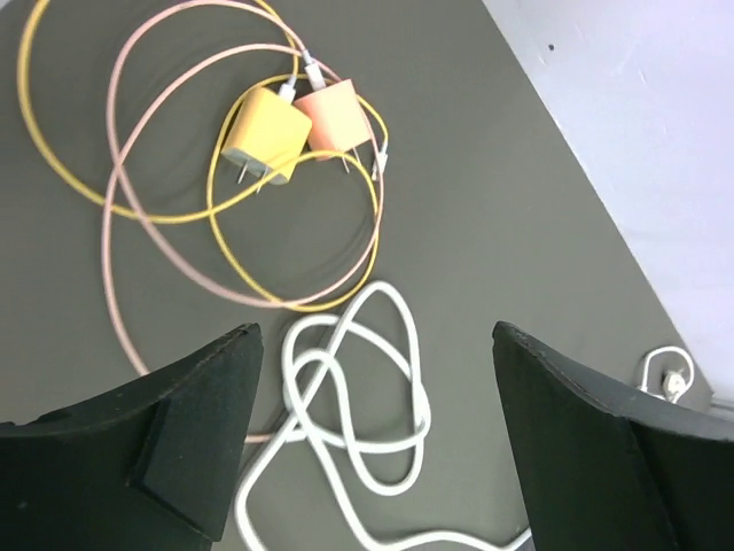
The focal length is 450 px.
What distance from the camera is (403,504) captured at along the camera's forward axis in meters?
0.376

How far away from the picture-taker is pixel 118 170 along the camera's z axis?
23.9cm

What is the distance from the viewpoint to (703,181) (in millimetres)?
475

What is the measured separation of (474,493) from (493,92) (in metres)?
0.388

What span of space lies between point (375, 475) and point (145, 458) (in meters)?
0.312

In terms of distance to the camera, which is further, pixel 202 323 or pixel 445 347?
pixel 445 347

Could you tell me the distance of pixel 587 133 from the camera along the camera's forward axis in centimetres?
49.6

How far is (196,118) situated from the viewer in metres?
0.265

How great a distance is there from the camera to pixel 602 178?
540 mm

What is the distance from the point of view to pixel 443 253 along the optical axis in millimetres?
395

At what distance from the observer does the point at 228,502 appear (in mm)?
117

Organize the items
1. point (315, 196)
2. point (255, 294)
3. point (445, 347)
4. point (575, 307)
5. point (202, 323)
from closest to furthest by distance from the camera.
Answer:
point (202, 323), point (255, 294), point (315, 196), point (445, 347), point (575, 307)

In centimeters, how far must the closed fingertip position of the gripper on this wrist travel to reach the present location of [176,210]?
17.0

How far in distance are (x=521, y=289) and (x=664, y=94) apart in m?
0.224

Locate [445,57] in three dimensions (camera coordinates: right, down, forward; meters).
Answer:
(0.063, -0.190, 0.388)

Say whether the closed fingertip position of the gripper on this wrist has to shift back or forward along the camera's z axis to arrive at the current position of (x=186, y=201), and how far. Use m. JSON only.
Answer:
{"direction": "forward", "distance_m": 0.114}

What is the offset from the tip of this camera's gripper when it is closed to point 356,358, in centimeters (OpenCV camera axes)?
(-1.4, 4.3, 19.2)

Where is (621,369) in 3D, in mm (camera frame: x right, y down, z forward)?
(344, 129, 617)

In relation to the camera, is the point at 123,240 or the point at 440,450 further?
the point at 440,450

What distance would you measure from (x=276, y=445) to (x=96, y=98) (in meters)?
0.229

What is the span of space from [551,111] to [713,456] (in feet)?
1.678

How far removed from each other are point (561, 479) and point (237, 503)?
0.245 metres

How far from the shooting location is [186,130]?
26.1 cm

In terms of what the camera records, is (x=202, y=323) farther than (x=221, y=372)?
Yes

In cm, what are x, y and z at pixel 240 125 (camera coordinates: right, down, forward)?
(-7.8, -8.8, 26.1)

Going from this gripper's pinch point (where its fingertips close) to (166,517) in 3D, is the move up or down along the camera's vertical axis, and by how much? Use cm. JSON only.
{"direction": "down", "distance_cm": 2.6}

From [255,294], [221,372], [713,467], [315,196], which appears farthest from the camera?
[315,196]
